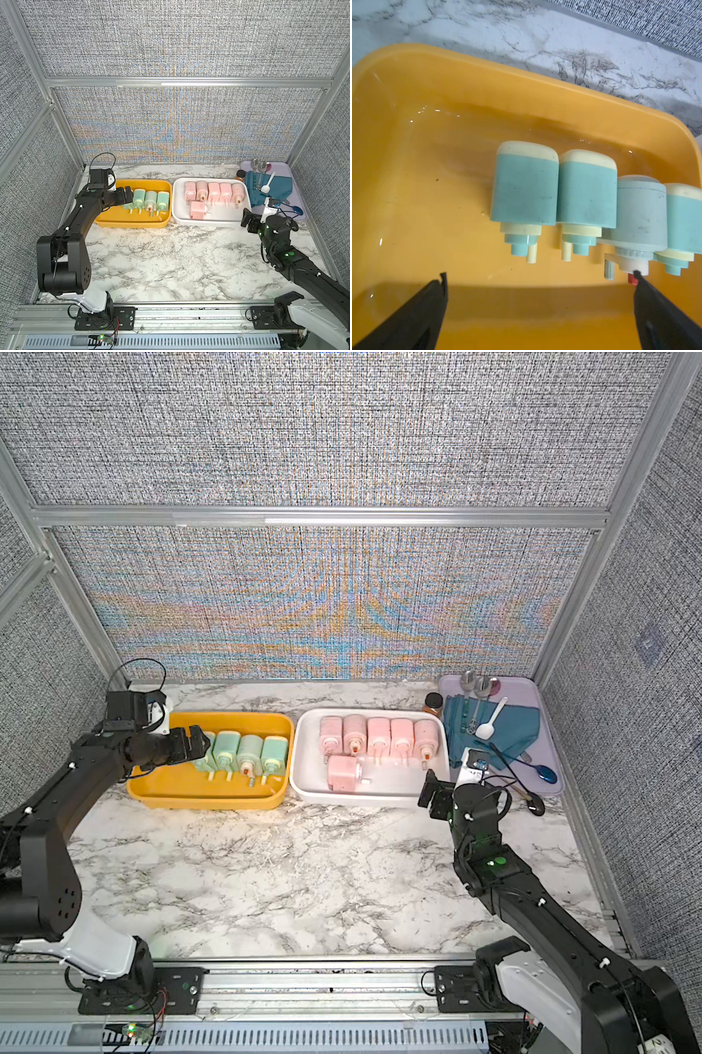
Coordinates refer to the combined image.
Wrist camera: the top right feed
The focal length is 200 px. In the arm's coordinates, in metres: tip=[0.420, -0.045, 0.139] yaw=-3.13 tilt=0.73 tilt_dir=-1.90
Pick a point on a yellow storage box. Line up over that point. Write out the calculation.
Yellow storage box: pixel (460, 60)
Going straight down, the gripper lands at: (501, 252)
Error right in the picture ≈ -0.049 m
Error up in the picture ≈ 0.158 m
Picture right, in the arm's axes = (cos(yaw), sin(yaw)) = (cos(-3.13), sin(-3.13)) = (-1.000, -0.012)
Picture up, in the arm's axes = (-sin(yaw), cos(yaw)) = (0.012, -1.000)
Move = error right × picture right + error up × picture up = -0.049 × (-1.000, -0.012) + 0.158 × (0.012, -1.000) = (0.051, -0.157) m
Target = tip + move = (0.420, -0.045) + (0.051, -0.157) = (0.471, -0.202) m
Distance to move = √(0.051² + (-0.157)²) = 0.165 m
Lined up already (within 0.02 m)? 0.165 ≥ 0.02, so no
